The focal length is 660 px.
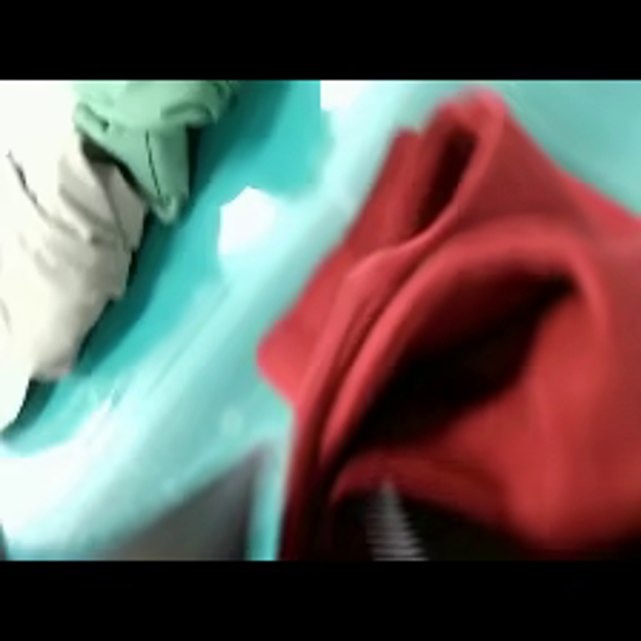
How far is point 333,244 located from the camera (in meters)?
0.417

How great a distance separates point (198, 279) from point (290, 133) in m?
0.125

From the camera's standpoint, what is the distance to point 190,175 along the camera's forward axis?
20.17 inches

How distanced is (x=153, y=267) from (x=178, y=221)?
0.043 m

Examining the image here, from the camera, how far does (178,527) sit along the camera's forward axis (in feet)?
0.382

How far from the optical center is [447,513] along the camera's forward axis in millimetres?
123

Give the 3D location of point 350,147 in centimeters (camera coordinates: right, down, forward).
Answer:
(4.7, -13.5, 42.2)

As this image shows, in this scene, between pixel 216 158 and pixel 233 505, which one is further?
pixel 216 158

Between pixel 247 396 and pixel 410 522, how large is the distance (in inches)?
12.90

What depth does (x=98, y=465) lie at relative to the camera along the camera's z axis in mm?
537

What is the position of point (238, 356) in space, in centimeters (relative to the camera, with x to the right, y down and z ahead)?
(-2.7, 0.0, 45.7)

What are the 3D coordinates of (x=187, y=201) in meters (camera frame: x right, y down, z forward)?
(-0.071, -0.122, 0.516)

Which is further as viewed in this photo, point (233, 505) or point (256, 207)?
point (256, 207)

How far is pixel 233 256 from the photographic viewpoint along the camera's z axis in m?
0.475

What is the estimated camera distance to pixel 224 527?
0.115 meters

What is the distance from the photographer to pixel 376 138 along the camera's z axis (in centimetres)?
41.0

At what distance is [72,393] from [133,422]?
8.7cm

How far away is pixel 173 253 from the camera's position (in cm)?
51.8

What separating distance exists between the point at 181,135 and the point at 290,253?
12.8 cm

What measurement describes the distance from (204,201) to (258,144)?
2.43 inches
